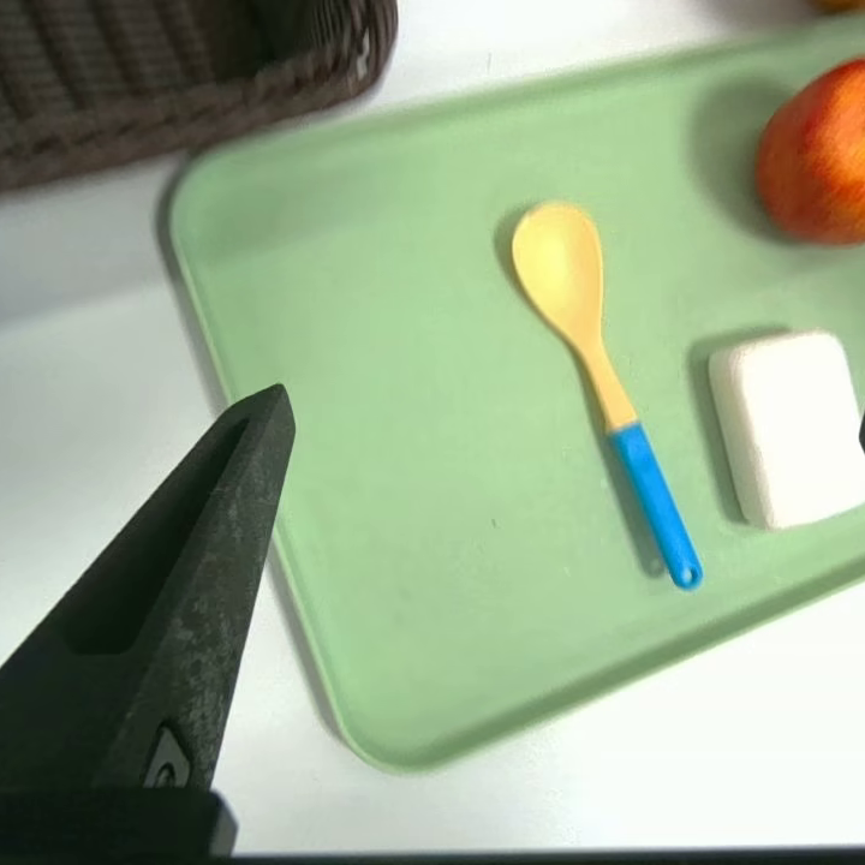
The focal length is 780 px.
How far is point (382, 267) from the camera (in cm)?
33.7
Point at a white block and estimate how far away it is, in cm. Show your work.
Position in the image: (782, 388)
Opposite edges: (770, 338), (813, 521)
Apparent size = √((813 - 770)² + (521 - 338)²) = 188 px
Real size ≈ 8.5 cm
Depth = focal length × real size / apparent size = 780 × 8.5 / 188 = 35.3 cm
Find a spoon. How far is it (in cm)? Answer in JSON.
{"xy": [558, 256], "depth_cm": 35.1}
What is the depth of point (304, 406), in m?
0.325
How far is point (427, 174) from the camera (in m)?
0.344
